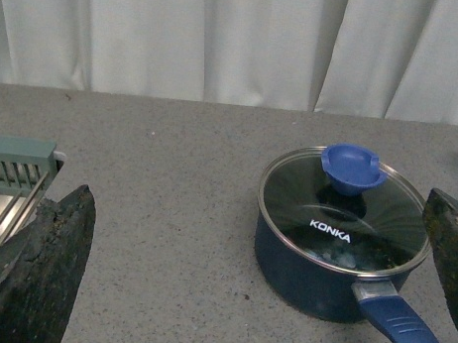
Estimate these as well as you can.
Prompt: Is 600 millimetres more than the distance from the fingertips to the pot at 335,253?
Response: Yes.

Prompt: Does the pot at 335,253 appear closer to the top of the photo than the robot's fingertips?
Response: No.

